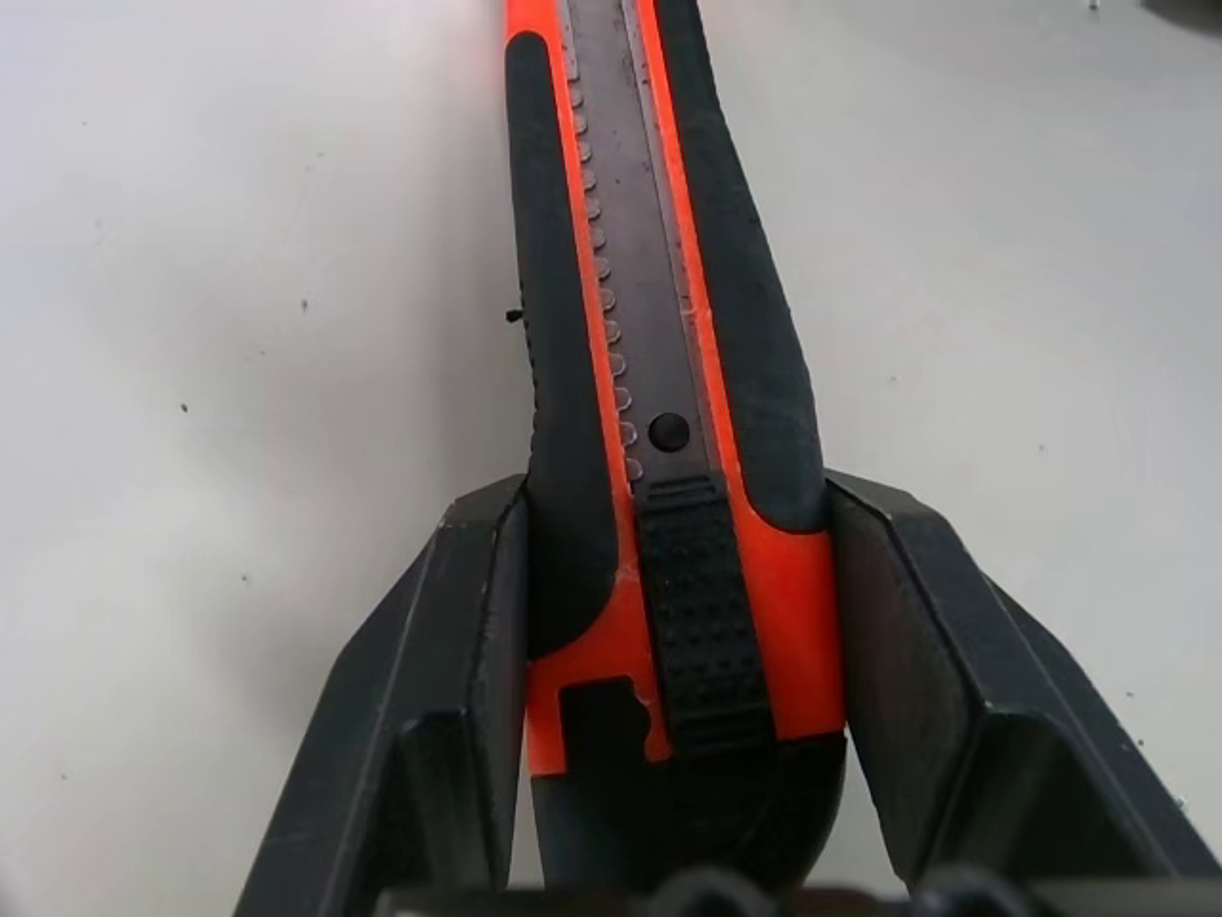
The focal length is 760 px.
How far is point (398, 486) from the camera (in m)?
0.110
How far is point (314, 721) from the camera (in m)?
0.063
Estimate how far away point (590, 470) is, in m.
0.088
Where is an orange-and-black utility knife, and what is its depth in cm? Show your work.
Pixel: (684, 705)
Opposite edges: (533, 445), (817, 436)
Span in pixels = √((817 - 533)² + (445 - 436)²) = 284 px
Real span ≈ 3.3 cm
Depth = focal length × real span / span in pixels = 760 × 3.3 / 284 = 8.8 cm
